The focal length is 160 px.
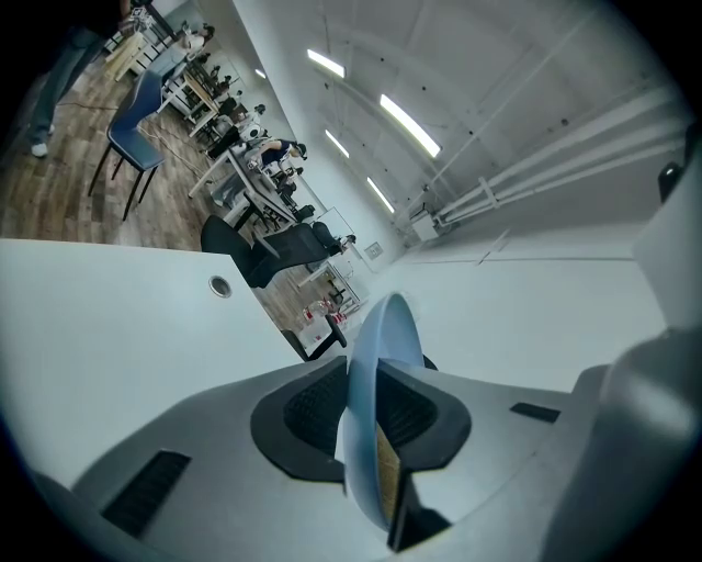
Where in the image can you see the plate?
(384, 328)

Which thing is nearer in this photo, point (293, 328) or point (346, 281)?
point (293, 328)

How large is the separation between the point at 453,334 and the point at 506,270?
0.709 meters

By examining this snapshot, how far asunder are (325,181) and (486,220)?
15.096 feet

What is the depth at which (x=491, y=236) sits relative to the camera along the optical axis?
1763 mm

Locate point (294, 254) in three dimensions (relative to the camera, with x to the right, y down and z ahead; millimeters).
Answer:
(-480, -202, 1259)

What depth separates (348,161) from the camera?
4.762 m

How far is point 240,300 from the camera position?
0.386 meters

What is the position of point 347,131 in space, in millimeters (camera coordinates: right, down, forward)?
(-266, -4768, 4290)

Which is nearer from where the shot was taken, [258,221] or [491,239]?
[491,239]

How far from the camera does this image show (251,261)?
1.008m

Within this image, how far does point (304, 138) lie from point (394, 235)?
462.2cm

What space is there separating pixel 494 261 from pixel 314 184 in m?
5.284

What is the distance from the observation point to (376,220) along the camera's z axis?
16.299 ft

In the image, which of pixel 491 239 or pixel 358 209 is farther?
pixel 358 209

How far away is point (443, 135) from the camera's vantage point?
6.919 ft

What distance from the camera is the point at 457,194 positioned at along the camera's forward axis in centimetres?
273.0

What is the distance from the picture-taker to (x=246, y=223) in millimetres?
2482
